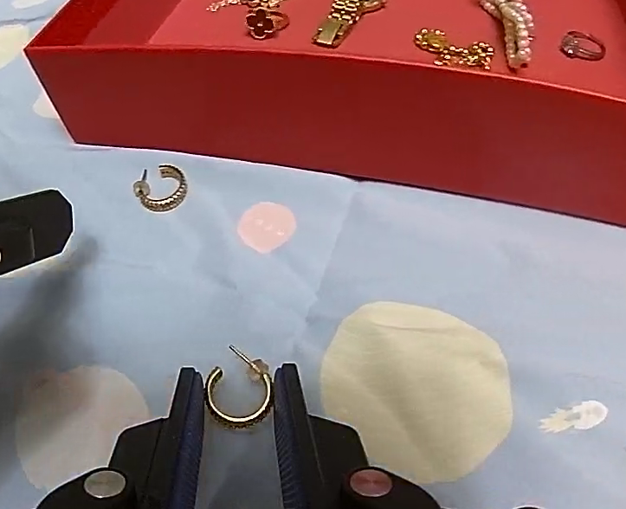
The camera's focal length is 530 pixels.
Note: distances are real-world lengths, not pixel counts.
[request] How far apart, point to point, are the point at (221, 41) and the point at (216, 494)? Roughly is fine. Tell me briefly.
[reply] About 19 cm, straight-line.
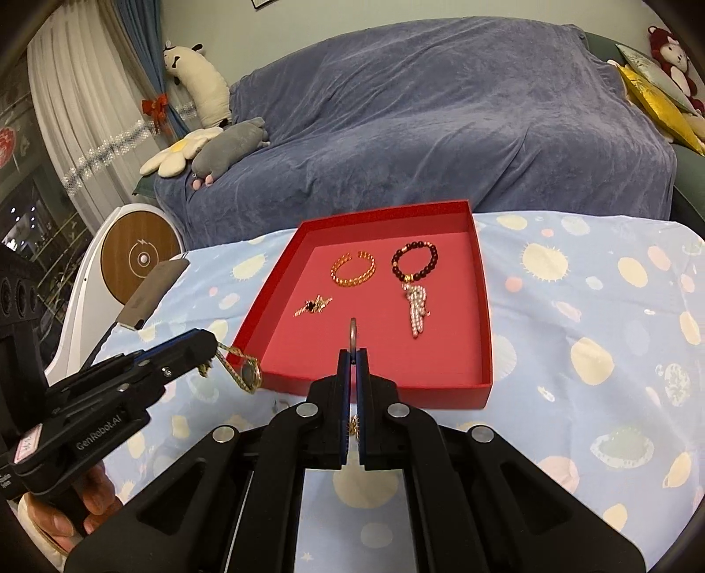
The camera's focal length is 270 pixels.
[request] How far apart, point to point, are the point at (539, 410) and the point at (448, 117)? Roughly is fine. Tell me briefly.
[reply] About 91 cm, straight-line.
